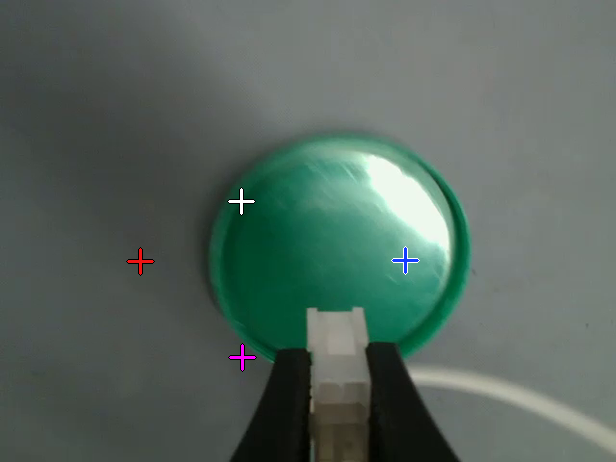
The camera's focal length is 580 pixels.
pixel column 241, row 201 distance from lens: 19.2 centimeters
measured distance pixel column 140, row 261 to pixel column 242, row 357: 5.0 centimeters
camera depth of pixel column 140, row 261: 20.0 centimeters
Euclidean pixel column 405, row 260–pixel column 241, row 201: 5.9 centimeters
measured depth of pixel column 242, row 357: 21.2 centimeters
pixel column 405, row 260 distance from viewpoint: 19.8 centimeters
